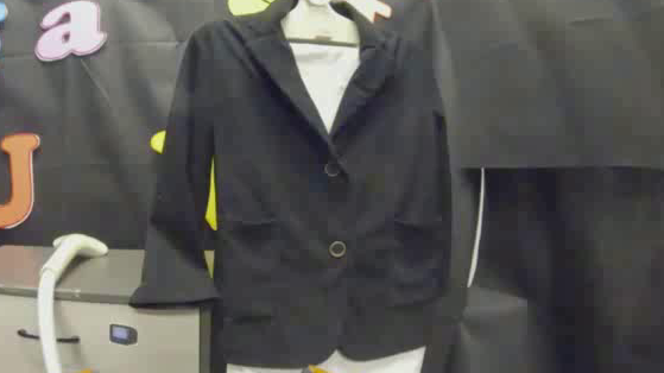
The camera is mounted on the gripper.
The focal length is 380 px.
At what distance from the camera does the point at (337, 43) appear? (in m) Tell me briefly.
0.616 m or so.
Find the real distance, not the image one, between the point at (26, 342) and the point at (21, 362). (in m) Tell me briefly.
Somewhere around 0.050 m.
what depth is the point at (26, 342) at
(in m) Tell me briefly.
It's 0.396 m away.
Which is farther away in this picture, the point at (499, 333) or the point at (236, 155)? Tell me briefly.
The point at (499, 333) is the farther one.
The point at (24, 190) is less than 0.4 m from camera, true? Reply YES or NO.
NO.
Depth ordering question: the point at (21, 362) in front of the point at (143, 118) relative to the camera? Reply YES or NO.
YES.
What's the spatial distance between the point at (24, 190) and the point at (337, 43)? (in m) Tell me briefly.
It comes to 0.855 m.
